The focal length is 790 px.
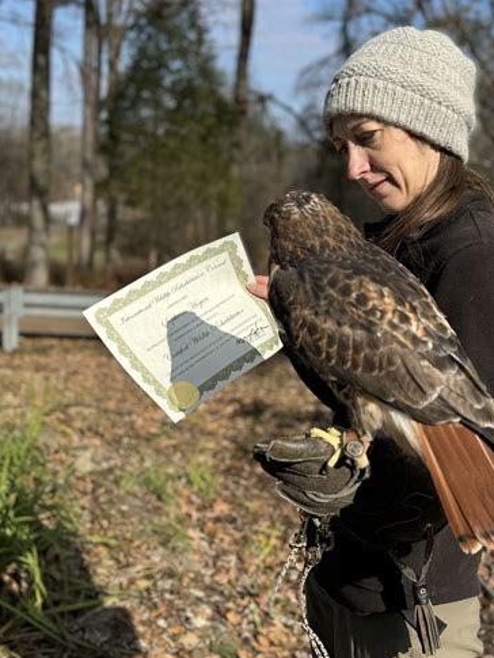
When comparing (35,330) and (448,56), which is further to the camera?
(35,330)

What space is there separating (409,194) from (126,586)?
129 inches

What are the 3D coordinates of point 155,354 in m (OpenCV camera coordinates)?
(-0.24, 0.07, 2.13)

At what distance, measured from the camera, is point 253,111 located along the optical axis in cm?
1852

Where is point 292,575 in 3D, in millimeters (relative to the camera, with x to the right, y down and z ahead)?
(282, 1527, 4895)

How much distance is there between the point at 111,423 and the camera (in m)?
7.03

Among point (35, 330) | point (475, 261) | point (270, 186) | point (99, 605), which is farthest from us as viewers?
point (270, 186)

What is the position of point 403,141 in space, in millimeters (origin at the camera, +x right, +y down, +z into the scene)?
(384, -458, 1930)

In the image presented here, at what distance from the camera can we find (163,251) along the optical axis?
57.6 feet

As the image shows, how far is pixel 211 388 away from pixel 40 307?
829 cm

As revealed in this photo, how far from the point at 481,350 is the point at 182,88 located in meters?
17.3

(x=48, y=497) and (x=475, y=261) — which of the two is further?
(x=48, y=497)

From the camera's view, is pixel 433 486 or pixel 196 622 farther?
pixel 196 622

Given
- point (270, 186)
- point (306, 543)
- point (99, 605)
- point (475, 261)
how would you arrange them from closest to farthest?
point (475, 261), point (306, 543), point (99, 605), point (270, 186)

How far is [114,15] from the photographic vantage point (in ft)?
70.8

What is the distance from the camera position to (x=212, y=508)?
5.80m

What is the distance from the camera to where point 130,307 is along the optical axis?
6.99 feet

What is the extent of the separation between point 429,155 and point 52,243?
37339 millimetres

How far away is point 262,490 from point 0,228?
36240mm

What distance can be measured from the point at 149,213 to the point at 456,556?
52.7ft

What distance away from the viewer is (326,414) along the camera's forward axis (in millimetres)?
7881

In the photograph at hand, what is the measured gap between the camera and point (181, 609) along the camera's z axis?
14.5ft

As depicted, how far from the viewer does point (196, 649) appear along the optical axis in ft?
13.5
